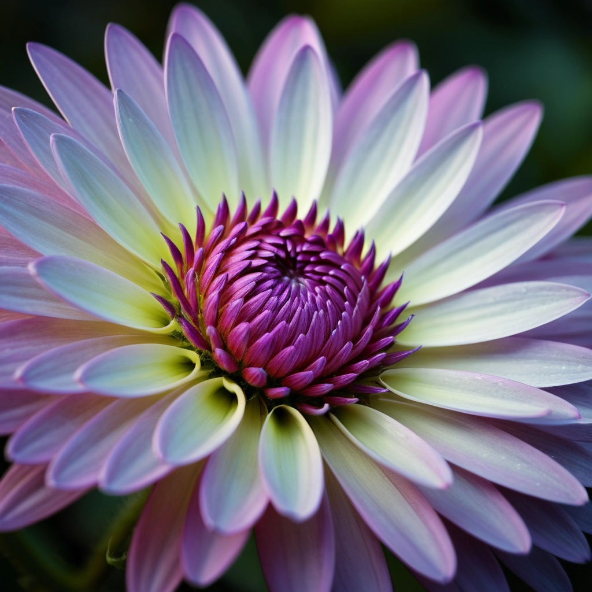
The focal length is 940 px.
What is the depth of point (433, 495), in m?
0.09
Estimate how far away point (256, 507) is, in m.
0.08
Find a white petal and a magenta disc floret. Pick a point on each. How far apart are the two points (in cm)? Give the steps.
White petal: pixel (488, 451), depth: about 9.3 cm
Magenta disc floret: pixel (285, 304), depth: about 10.1 cm
Offset in the image plane: about 2.5 cm
Depth offset = 10.1 - 9.3 = 0.8 cm
Total distance = sqrt(offset in the image plane^2 + depth offset^2) = sqrt(2.5^2 + 0.8^2) = 2.6 cm
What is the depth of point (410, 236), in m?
0.11
